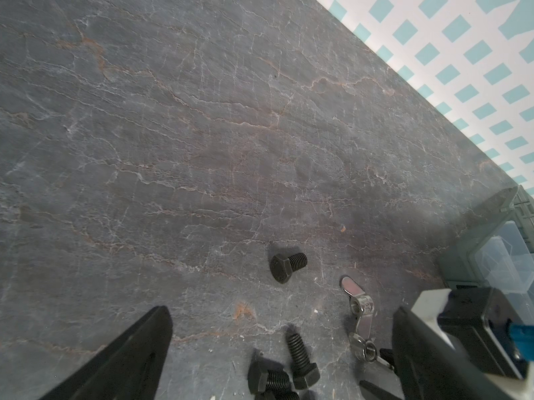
the black screw at <264, 379> horizontal offset from tool tip: Left by 1.0 centimeters
the black bolt at <284, 265> left/right from fingers: Right by 0.7 centimeters
forward distance from the fingertips along the gripper's axis to the black bolt at <284, 265>: 8.6 centimeters
forward gap from the fingertips along the gripper's axis to the black screw at <264, 379>: 3.0 centimeters
